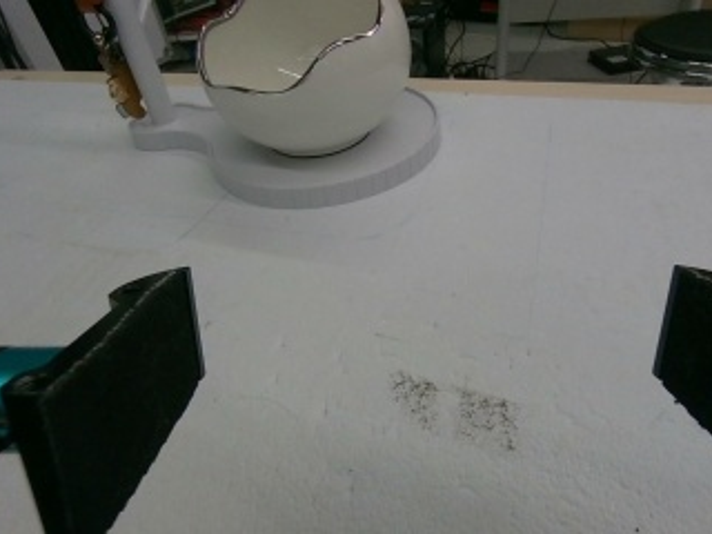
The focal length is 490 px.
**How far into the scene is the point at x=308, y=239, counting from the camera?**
27.9 centimeters.

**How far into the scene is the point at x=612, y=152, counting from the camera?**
30.8 centimeters.

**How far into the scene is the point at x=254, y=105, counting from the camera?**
27.5 centimeters.

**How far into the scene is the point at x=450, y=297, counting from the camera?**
23.1 centimeters.

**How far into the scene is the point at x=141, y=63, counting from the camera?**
36.9 centimeters.

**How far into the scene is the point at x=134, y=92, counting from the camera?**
38.3 centimeters.

